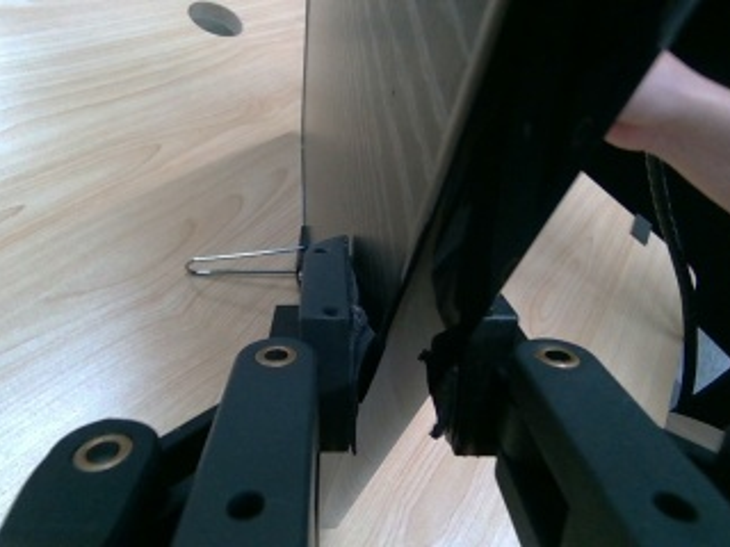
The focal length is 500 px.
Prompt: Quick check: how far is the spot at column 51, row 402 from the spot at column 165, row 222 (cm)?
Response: approximately 12.4 cm

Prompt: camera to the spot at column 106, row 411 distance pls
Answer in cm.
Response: approximately 23.1 cm

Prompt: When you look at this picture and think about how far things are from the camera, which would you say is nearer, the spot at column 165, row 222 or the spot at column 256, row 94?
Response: the spot at column 165, row 222

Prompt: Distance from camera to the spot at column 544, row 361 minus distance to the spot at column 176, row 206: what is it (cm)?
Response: approximately -23.4 cm

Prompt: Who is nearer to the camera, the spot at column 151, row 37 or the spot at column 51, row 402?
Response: the spot at column 51, row 402

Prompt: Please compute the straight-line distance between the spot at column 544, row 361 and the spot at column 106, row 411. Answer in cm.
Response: approximately 22.3 cm

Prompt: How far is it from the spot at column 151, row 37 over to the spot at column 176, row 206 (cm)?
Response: approximately 17.3 cm

